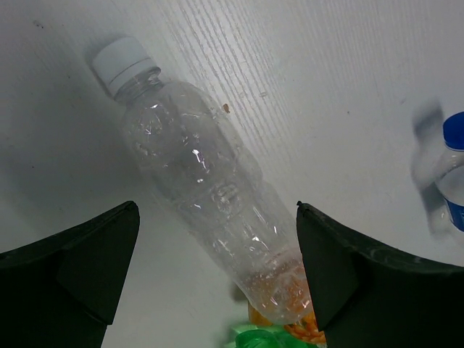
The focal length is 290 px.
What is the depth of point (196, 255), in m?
0.243
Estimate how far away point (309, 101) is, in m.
0.216
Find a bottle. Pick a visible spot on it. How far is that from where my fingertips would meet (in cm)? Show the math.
Where the fingertips would meet: pixel (216, 208), depth ~ 14.9 cm
Bottle: pixel (191, 154), depth ~ 20.5 cm
Ahead = object depth - fingertip depth = 20.5 - 14.9 = 5.6 cm
Right of the fingertips ~ -2.0 cm
Down from the fingertips ~ -3.3 cm
Distance = sqrt(ahead**2 + right**2 + down**2) = sqrt(5.6**2 + (-2.0)**2 + (-3.3)**2) = 6.8 cm
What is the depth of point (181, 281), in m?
0.249
